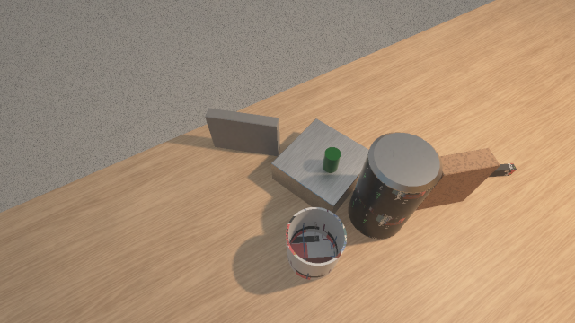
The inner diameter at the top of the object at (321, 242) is 2.1 in.
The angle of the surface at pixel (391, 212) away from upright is 0°.
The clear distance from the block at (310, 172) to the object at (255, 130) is 0.6 in.
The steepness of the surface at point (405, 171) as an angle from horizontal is 0°.
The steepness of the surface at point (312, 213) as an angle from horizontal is 89°.
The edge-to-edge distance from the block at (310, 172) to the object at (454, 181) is 2.3 in.
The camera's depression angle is 56°.
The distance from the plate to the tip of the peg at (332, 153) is 1.1 in.
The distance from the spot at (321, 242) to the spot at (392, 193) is 4.7 in.
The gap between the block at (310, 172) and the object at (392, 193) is 0.2 in.
